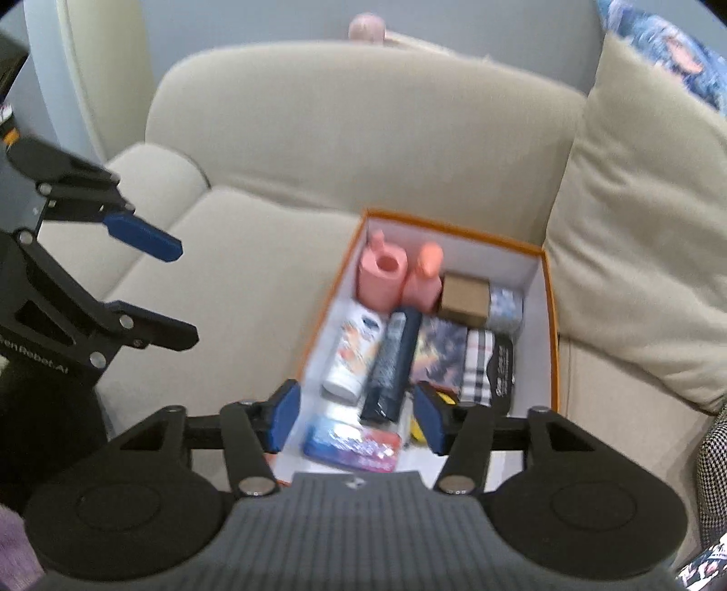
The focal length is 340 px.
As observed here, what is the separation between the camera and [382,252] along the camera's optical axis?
0.383 m

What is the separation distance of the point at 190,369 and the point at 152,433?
1.127ft

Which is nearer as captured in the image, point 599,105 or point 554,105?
point 599,105

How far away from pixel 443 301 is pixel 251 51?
0.609m

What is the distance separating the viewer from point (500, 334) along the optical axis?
0.379 m

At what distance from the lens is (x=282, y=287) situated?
1.479 feet

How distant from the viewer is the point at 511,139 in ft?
1.374

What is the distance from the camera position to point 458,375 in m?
0.348

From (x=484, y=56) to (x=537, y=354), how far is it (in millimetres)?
556

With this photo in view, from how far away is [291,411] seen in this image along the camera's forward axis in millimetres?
111

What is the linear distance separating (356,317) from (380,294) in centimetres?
3.9

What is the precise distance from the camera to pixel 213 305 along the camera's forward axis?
433 millimetres

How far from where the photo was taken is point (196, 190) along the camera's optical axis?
63.4 centimetres

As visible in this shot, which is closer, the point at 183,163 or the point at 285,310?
the point at 285,310

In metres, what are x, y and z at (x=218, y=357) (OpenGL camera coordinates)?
(-0.177, -0.057, -0.385)

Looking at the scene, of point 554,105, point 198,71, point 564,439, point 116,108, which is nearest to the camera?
point 564,439

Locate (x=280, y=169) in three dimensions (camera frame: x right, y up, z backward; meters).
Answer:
(-0.153, 0.256, -0.571)

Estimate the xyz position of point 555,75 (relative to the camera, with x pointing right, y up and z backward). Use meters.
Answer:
(0.360, 0.440, -0.446)

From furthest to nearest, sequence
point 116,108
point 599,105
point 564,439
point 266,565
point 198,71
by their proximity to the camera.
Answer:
1. point 116,108
2. point 198,71
3. point 599,105
4. point 564,439
5. point 266,565

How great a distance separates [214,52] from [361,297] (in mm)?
661

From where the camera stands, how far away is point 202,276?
467 mm

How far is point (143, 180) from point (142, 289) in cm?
28.0

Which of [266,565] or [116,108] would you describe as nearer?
[266,565]
